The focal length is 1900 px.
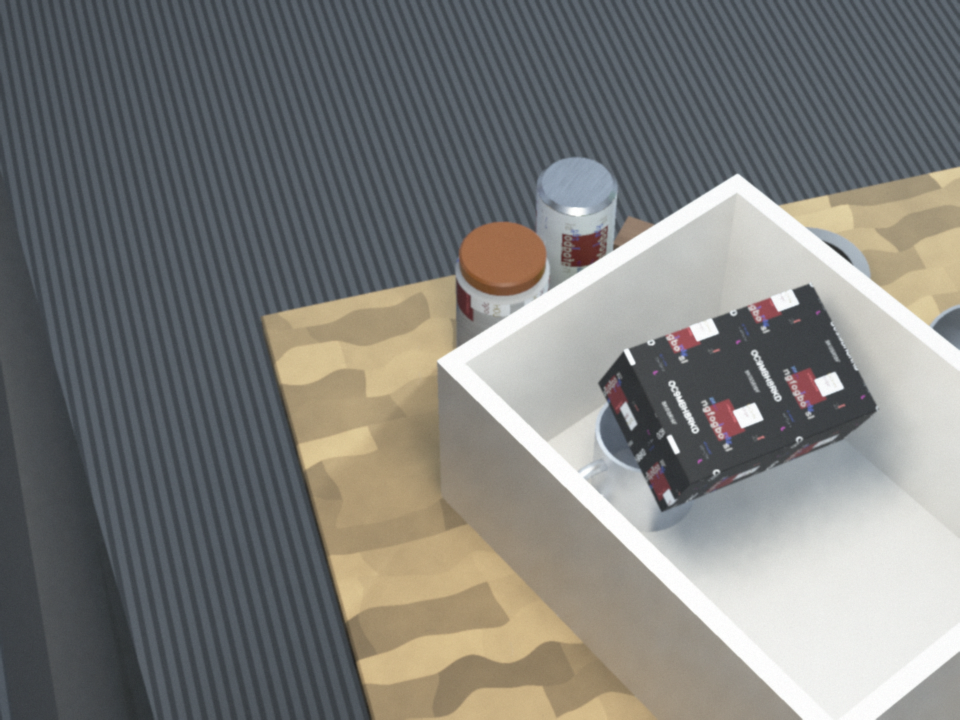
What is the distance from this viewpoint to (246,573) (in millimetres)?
2278

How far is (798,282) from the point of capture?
1474 mm

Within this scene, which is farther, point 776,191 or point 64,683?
point 776,191

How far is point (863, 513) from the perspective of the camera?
4.887 feet

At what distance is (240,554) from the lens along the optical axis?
229.5cm

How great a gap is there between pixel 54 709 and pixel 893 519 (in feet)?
2.63

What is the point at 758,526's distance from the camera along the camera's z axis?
148.2 centimetres

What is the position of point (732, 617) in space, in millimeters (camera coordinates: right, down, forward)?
(190, 194, 1430)

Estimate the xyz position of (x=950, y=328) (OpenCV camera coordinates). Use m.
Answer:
(0.396, -0.026, 1.598)

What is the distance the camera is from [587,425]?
154.5cm

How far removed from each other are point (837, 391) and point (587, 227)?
0.28 metres

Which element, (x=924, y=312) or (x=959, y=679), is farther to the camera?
(x=924, y=312)

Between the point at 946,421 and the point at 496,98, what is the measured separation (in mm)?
1488

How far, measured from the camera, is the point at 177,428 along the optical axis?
7.924 ft

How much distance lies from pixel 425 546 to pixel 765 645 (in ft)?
0.89

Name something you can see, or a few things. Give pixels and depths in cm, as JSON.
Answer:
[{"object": "can", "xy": [575, 215], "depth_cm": 153.5}]

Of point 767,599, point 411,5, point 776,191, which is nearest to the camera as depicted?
point 767,599

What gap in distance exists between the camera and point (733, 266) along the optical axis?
5.044 feet
